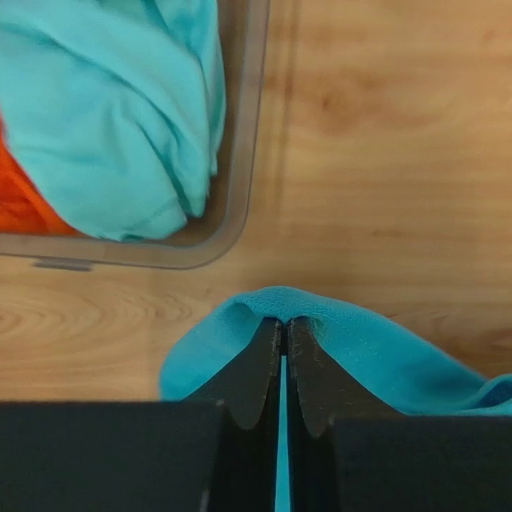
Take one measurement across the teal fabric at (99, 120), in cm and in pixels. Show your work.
Physical span ≈ 13.9 cm
Edge pixels: (2, 120), (223, 120)
Span in the image = 223 − 2 = 221 px
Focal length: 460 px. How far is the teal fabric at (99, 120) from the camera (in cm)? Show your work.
Distance = focal length × physical span ÷ span in the image = 460 × 13.9 ÷ 221 = 28.9 cm
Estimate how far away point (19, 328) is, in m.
0.362
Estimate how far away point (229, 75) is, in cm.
36.5
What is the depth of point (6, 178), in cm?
28.7
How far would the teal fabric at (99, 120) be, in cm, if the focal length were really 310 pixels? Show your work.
Distance = focal length × physical span ÷ span in the image = 310 × 13.9 ÷ 221 = 19.5 cm
